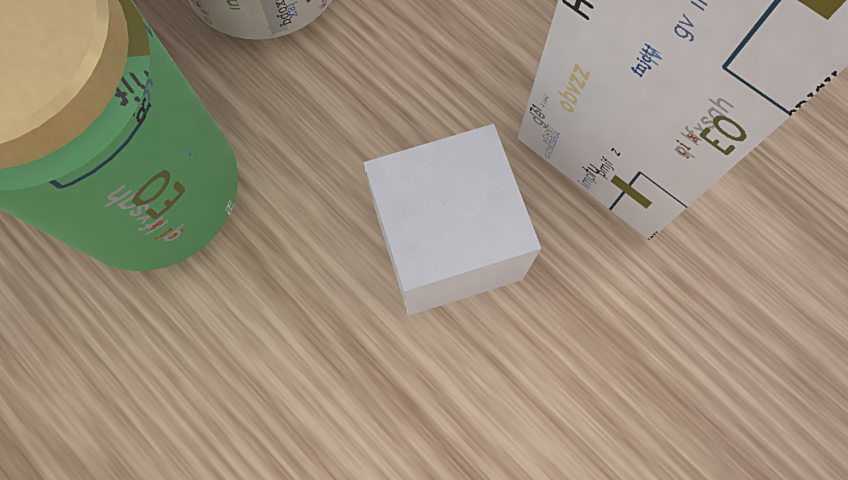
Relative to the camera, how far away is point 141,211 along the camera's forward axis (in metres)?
0.207

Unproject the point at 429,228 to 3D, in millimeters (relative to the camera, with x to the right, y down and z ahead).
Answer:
(2, -4, 217)

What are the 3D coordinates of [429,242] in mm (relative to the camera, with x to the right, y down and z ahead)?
(2, 1, 215)

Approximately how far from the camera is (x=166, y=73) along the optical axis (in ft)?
0.632

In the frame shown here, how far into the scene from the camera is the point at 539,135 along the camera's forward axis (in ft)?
0.844

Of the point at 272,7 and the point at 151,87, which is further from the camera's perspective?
the point at 272,7

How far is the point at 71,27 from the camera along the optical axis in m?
0.160

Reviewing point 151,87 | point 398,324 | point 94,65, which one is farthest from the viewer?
point 398,324

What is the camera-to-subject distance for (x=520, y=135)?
0.882ft

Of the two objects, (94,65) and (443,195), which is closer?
(94,65)

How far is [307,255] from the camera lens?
0.857 feet

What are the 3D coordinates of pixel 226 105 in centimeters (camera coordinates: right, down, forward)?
(-8.1, -5.5, 27.9)

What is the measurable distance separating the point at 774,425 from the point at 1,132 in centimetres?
25.3

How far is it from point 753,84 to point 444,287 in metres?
0.109

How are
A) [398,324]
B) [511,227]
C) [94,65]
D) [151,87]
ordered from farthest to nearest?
[398,324]
[511,227]
[151,87]
[94,65]

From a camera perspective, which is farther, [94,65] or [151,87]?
[151,87]

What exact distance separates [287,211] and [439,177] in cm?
7.4

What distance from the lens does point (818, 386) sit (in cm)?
24.6

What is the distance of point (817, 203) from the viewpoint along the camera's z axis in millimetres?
265

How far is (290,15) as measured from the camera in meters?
0.271

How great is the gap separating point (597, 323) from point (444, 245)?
0.075m

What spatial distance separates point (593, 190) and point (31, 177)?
0.186 m

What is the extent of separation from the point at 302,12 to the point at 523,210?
127 millimetres
